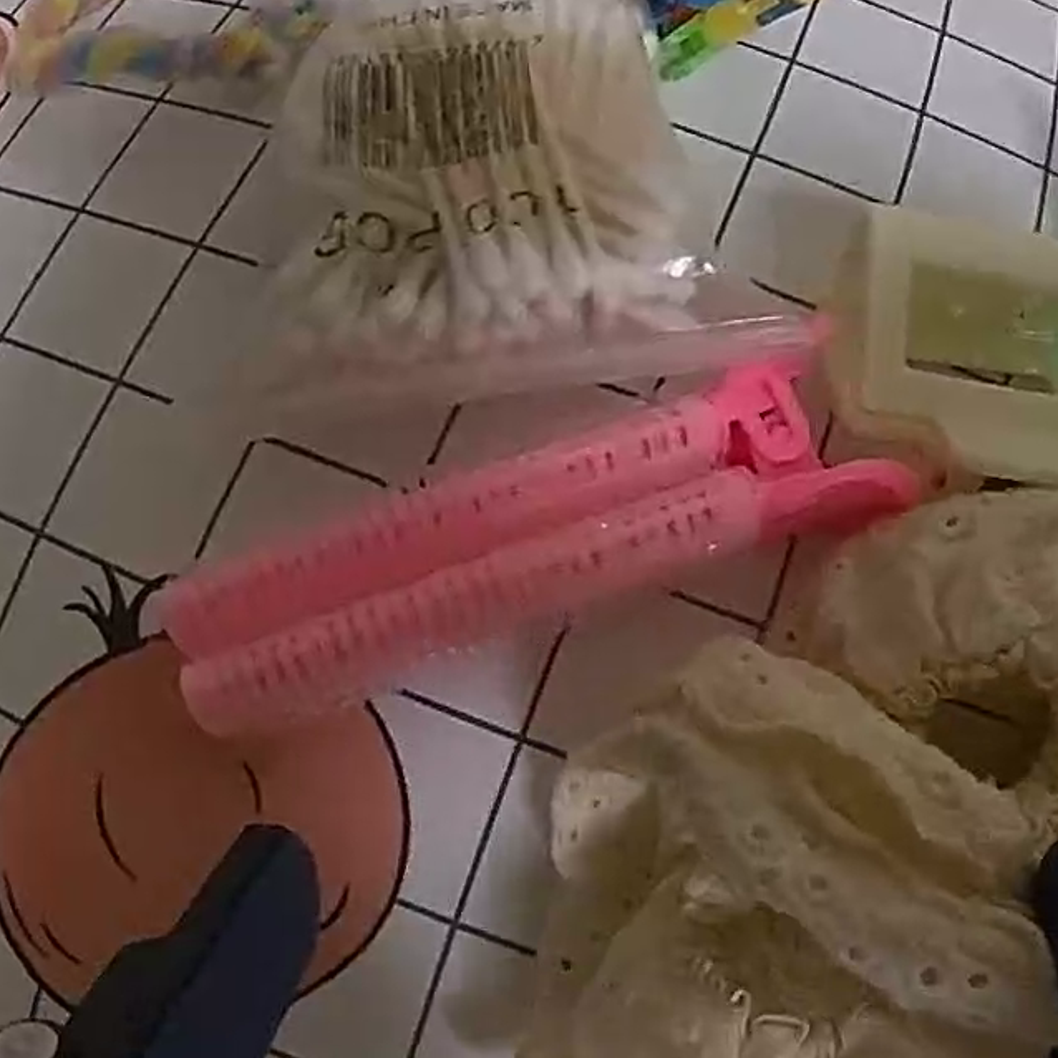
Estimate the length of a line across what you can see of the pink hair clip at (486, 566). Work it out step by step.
Actual size ≈ 9.4 cm
Opposite edges: (183, 691), (811, 434)
Size in pixels = √((811 − 183)² + (691 − 434)²) = 679 px
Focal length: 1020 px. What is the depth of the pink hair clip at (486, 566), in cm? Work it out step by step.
Depth = focal length × actual size ÷ size in pixels = 1020 × 9.4 ÷ 679 = 14.1 cm
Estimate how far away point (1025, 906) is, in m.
0.102
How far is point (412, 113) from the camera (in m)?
0.143
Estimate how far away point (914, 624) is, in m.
0.128
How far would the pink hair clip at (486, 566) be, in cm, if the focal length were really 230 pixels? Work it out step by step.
Depth = focal length × actual size ÷ size in pixels = 230 × 9.4 ÷ 679 = 3.2 cm
